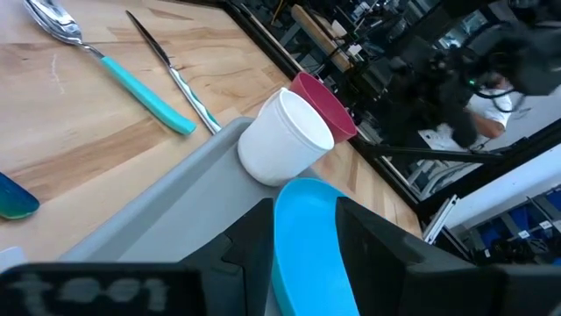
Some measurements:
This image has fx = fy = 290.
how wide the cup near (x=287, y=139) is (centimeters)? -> 10.7 centimeters wide.
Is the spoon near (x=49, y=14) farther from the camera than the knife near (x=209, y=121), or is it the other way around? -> Looks like the knife.
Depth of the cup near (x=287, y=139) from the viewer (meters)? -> Approximately 0.294 meters.
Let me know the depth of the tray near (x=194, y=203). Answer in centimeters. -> That's 25.6 centimeters.
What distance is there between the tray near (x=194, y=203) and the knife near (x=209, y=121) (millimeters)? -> 120 millimeters
